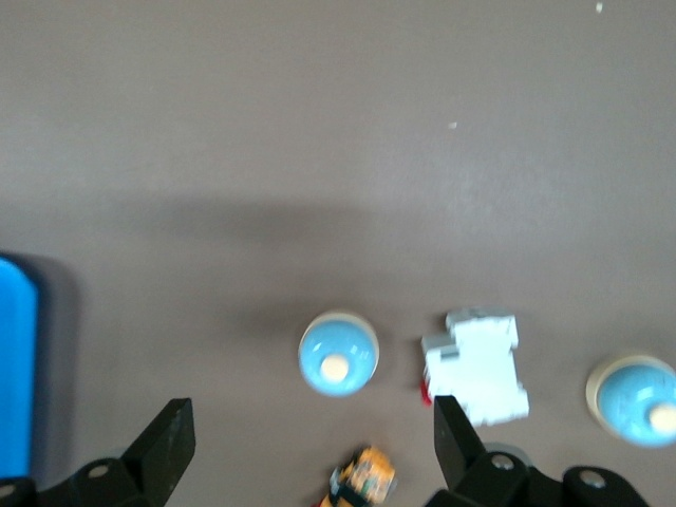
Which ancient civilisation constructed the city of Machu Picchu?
Machu Picchu was constructed by the Inca civilisation.

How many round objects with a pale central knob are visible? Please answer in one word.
Two

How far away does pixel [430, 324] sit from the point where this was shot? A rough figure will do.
approximately 13 inches

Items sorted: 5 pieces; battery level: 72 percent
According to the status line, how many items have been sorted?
The status line states that 5 pieces have been sorted.

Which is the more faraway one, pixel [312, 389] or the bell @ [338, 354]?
pixel [312, 389]

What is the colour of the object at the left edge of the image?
Bright blue

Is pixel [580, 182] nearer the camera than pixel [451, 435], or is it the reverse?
pixel [451, 435]

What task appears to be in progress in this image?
A gripper appears to be positioned above a grey surface to pick up one of the small objects.

